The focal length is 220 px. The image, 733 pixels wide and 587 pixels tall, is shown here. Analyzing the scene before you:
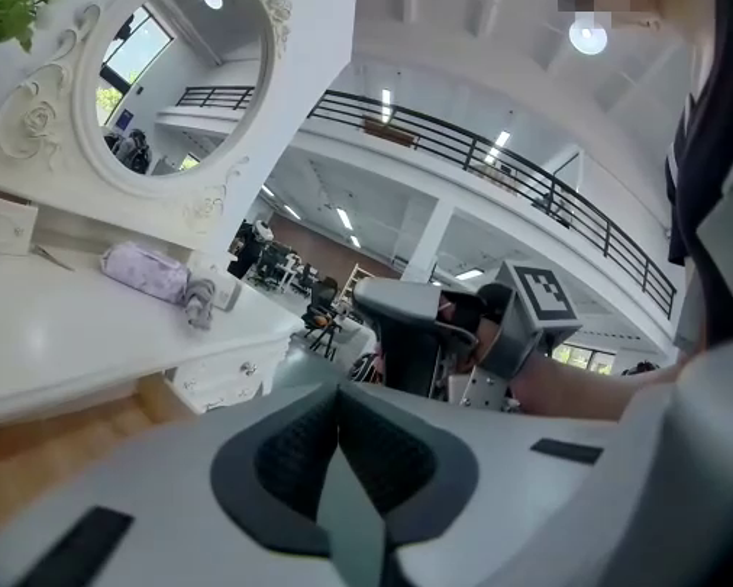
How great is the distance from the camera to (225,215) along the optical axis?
0.621 metres

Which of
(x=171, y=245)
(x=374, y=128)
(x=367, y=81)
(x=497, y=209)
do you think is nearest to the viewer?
(x=171, y=245)

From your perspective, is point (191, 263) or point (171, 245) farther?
point (191, 263)

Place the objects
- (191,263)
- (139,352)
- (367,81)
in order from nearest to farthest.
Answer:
(139,352)
(191,263)
(367,81)

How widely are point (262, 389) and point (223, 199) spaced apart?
0.668m

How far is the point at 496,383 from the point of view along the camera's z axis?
152mm

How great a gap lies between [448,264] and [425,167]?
8.438ft

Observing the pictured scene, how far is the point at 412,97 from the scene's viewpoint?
3338mm

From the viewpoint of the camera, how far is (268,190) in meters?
4.805

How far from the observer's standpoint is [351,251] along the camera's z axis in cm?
549.9

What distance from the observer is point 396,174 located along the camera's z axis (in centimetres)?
249.1

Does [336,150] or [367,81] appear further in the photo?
[367,81]

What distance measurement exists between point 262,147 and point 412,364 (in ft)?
2.676

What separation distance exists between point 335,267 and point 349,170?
2.989 metres

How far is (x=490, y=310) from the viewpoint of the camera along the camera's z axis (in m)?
0.164

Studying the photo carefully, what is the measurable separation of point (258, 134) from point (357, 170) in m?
2.461

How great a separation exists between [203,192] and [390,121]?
3.329 meters

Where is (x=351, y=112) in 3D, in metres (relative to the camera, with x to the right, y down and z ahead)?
(-0.164, -2.884, 2.790)

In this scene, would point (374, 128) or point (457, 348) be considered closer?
point (457, 348)

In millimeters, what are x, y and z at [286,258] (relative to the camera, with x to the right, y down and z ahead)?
(-2076, -888, 5324)

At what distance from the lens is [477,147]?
2.647m

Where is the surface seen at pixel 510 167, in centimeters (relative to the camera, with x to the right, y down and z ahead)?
(225.4, -183.0, 273.2)

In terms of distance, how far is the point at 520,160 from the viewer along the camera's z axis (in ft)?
8.515
